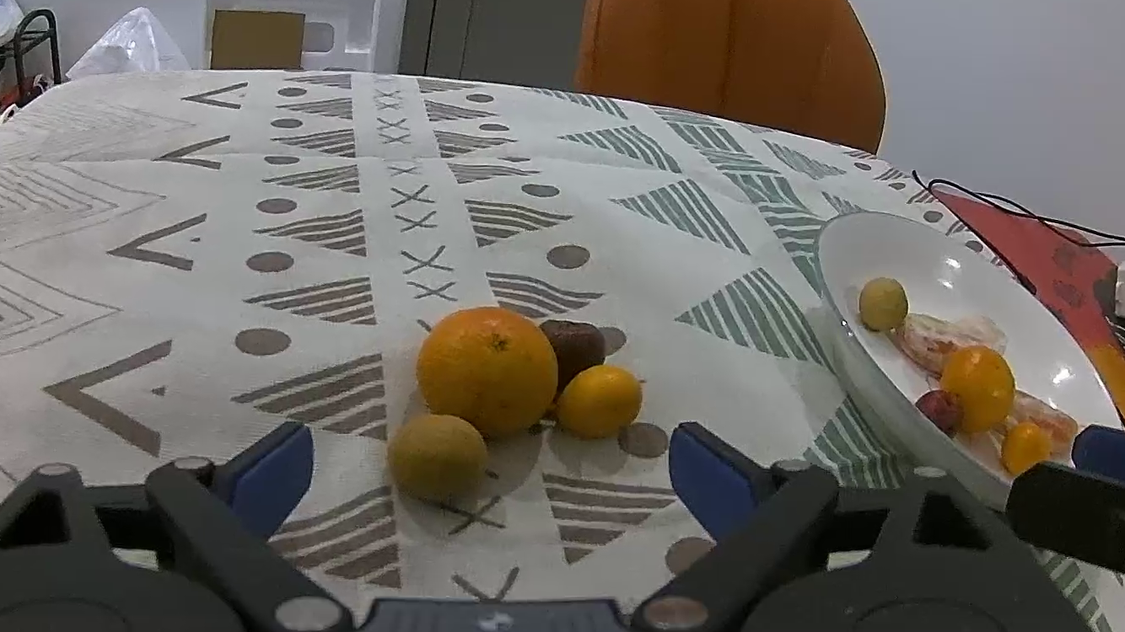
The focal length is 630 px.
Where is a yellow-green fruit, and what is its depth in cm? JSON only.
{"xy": [437, 455], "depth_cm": 16.6}
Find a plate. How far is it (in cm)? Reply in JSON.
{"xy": [952, 284], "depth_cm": 29.6}
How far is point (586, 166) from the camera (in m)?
0.357
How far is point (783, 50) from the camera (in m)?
0.729
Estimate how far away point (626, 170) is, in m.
0.359
